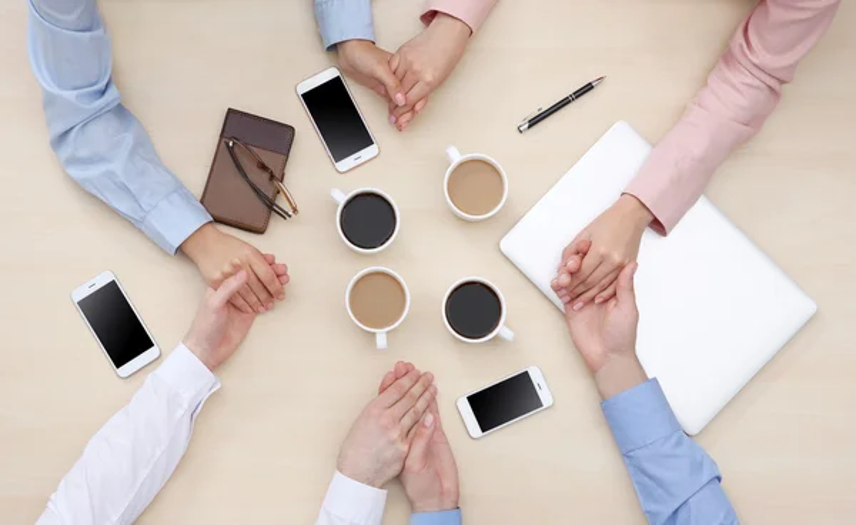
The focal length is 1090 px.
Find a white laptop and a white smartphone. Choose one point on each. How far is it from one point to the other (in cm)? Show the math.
White laptop: at (674, 281), depth: about 145.8 cm
White smartphone: at (337, 120), depth: about 149.2 cm
Gap across the image: about 50.6 cm
Depth gap = 149.2 - 145.8 = 3.4 cm
Distance = sqrt(gap across the image^2 + depth gap^2) = sqrt(50.6^2 + 3.4^2) = 50.7 cm
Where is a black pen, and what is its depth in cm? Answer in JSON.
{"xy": [557, 106], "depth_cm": 149.6}
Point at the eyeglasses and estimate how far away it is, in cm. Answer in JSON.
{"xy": [271, 179], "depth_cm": 147.2}
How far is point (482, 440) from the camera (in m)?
1.441
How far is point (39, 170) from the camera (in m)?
1.484
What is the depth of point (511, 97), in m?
1.505
